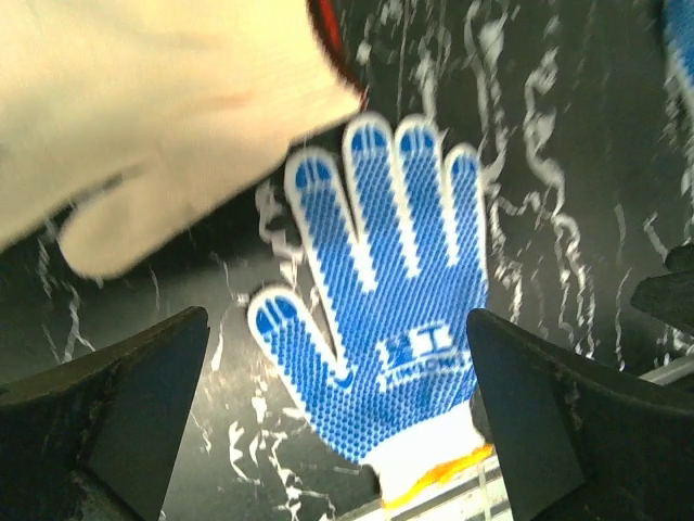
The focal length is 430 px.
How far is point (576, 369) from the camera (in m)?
0.089
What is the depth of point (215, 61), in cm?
18.6
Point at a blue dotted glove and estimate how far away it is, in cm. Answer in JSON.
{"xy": [394, 246], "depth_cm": 23.4}
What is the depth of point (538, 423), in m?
0.097
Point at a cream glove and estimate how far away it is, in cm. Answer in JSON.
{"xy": [145, 109], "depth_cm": 18.0}
